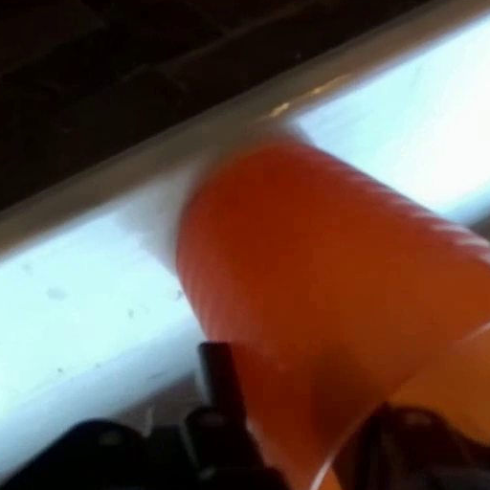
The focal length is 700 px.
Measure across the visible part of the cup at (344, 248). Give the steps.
Physical size ~ 9.8 cm
Edges: (274, 137), (460, 430)
Size in pixels = sqrt((460 - 274)**2 + (430 - 137)**2) = 347 px
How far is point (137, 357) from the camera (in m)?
0.251
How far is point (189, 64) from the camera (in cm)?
26.7
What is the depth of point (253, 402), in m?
0.163
